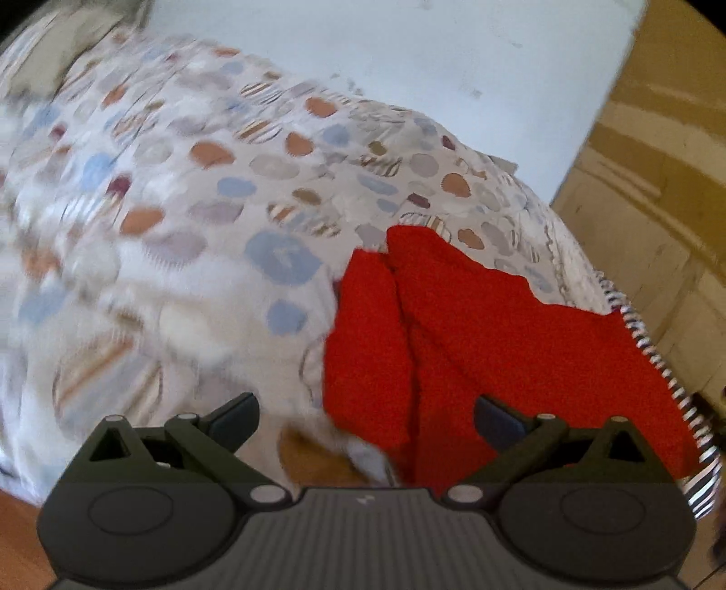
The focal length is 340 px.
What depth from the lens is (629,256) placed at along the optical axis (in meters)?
0.925

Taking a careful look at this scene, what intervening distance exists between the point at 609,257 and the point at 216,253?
1306 millimetres

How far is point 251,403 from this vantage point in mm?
121

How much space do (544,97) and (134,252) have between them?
1.644 meters

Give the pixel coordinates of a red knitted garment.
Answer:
(477, 331)

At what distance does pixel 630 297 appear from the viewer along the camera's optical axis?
891 millimetres

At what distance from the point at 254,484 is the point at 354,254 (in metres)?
0.246

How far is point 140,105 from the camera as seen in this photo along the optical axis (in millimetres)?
348

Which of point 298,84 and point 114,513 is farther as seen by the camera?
point 298,84

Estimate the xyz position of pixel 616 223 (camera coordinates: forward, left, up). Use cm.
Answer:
(100.7, -96.4, 35.3)

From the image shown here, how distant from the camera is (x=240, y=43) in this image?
3.384ft

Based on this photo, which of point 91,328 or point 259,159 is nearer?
point 91,328

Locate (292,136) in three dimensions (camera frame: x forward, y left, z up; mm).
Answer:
(460, 115, 274)

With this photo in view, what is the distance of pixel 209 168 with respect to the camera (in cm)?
35.2

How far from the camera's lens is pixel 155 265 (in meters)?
0.223

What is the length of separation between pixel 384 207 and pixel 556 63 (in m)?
1.418

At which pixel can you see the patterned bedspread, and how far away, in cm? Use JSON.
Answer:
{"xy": [190, 218], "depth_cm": 27.5}

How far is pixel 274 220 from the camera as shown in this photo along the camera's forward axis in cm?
31.5

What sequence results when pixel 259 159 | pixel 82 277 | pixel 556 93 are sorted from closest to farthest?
pixel 82 277 → pixel 259 159 → pixel 556 93
